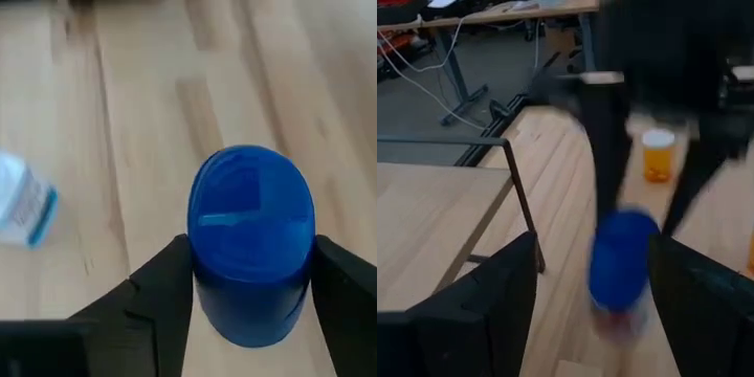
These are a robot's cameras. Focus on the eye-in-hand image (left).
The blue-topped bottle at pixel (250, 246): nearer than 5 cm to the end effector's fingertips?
Yep
